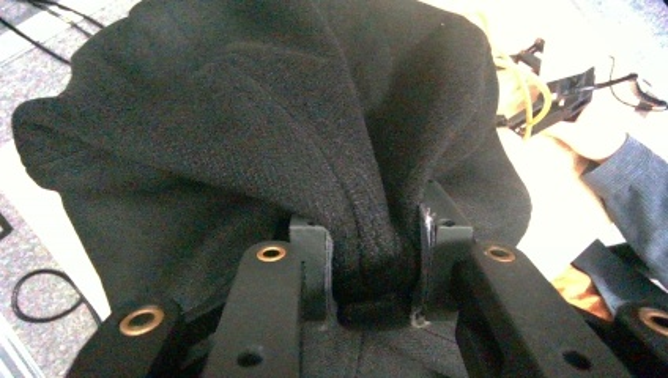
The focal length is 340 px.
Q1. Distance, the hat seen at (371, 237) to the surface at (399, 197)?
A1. 1.5 centimeters

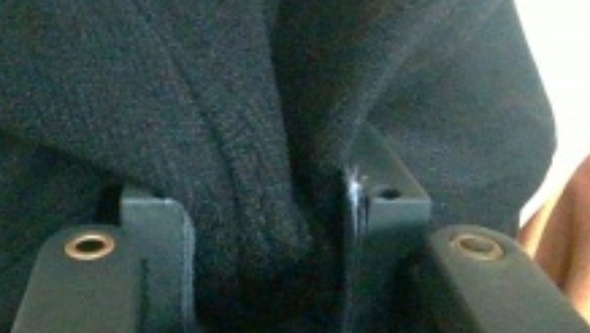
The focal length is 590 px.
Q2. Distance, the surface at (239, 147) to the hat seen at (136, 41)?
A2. 2.3 centimeters

